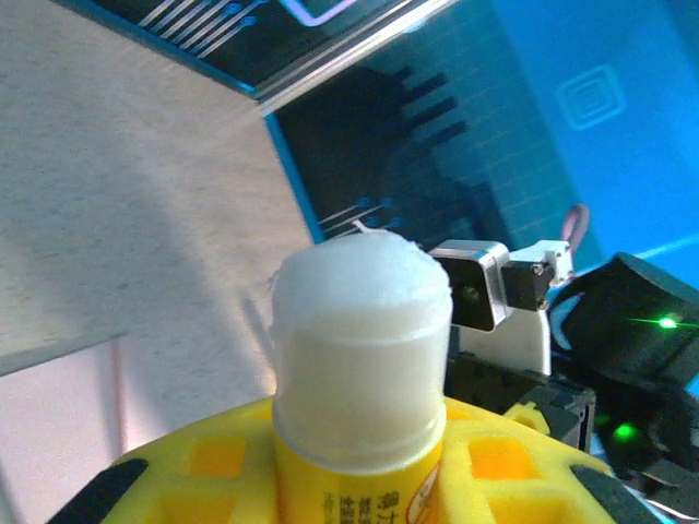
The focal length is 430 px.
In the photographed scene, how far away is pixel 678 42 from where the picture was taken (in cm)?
58.3

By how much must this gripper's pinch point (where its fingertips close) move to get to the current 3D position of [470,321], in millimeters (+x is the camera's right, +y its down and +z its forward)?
(61, -3, 127)

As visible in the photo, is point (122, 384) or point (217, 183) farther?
point (217, 183)

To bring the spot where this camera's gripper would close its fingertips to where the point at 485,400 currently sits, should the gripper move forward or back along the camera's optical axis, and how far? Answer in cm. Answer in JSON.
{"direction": "forward", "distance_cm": 12.3}

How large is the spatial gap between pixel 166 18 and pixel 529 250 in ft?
1.780

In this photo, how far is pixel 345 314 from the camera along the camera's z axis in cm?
4.7

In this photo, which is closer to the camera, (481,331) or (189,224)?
(481,331)

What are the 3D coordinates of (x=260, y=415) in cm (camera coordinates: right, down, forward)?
(-1.7, 2.9, 8.0)

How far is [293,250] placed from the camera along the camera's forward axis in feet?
2.115

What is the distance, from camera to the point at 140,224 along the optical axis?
390 millimetres

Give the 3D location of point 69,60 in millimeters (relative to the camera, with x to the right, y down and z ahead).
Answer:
(-259, -186, 388)

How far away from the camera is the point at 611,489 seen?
5.8cm

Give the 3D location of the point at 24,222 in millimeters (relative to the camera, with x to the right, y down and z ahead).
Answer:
(-228, -28, 294)

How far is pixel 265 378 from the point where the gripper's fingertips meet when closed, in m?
0.398

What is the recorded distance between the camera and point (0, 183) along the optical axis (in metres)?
0.290

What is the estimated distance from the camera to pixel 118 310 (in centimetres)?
33.5

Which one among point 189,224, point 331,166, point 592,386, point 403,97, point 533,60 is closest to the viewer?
point 592,386

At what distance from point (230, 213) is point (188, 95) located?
0.167 m

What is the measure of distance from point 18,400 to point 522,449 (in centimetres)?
29.4

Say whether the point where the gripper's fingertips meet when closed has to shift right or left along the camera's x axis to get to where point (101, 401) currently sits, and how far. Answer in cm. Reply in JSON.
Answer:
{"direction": "left", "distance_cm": 17.5}

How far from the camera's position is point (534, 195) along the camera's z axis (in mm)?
667

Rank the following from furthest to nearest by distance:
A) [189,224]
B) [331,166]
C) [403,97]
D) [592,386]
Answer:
[331,166] > [403,97] > [189,224] > [592,386]

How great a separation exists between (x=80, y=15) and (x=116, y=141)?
0.471ft

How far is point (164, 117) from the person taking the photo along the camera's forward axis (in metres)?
0.485

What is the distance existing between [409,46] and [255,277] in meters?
0.476

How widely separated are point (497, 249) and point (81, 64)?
0.418 metres
